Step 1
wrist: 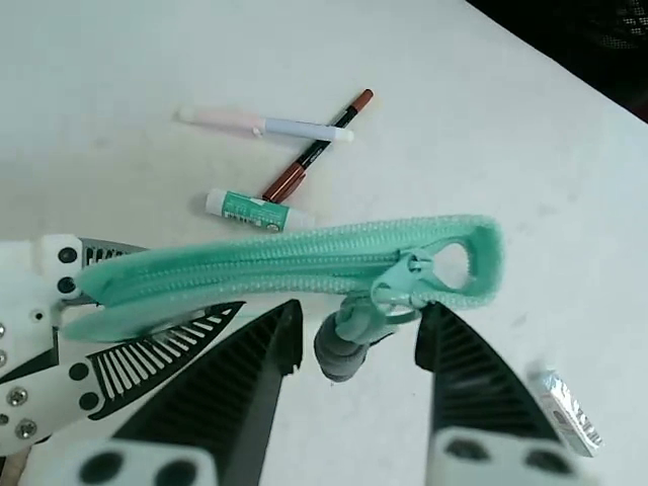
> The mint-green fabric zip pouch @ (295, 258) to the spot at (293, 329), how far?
21 mm
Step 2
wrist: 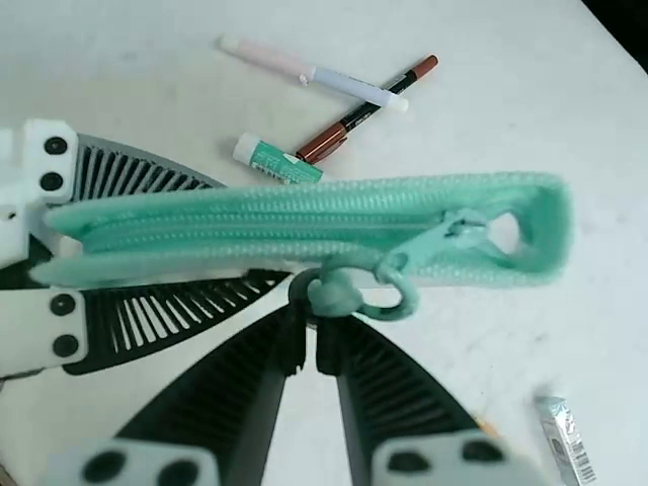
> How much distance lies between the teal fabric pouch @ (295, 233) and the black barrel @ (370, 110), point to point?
231 mm
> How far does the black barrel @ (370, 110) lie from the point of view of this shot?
337 mm
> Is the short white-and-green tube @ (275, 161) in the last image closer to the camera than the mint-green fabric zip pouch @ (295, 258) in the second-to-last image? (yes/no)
No
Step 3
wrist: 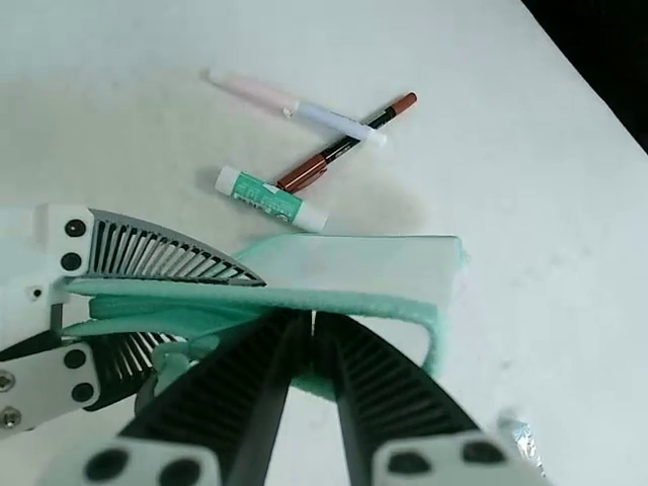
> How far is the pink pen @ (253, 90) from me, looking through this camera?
328 mm
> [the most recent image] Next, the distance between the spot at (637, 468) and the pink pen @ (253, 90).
407 mm
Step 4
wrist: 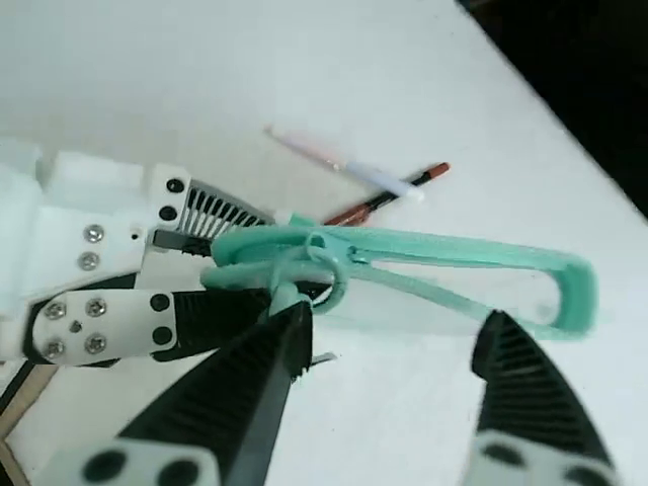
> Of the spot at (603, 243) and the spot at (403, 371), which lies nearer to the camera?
The spot at (403, 371)
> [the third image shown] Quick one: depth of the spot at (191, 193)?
311 mm
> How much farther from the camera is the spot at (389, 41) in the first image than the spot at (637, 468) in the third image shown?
80 mm
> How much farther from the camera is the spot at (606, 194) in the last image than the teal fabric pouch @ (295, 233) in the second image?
335 mm
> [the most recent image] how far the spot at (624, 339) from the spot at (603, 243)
91 mm
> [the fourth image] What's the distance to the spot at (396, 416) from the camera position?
351 mm
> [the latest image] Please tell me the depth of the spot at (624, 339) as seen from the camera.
413 mm
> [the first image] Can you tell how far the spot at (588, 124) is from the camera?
422 mm
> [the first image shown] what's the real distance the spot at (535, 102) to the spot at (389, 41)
145 mm
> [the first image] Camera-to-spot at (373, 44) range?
428 mm
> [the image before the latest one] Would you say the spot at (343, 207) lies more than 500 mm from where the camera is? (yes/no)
No
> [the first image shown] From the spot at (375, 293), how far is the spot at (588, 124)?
394 mm
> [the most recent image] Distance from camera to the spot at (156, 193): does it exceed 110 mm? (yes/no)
Yes
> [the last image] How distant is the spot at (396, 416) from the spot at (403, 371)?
34 mm
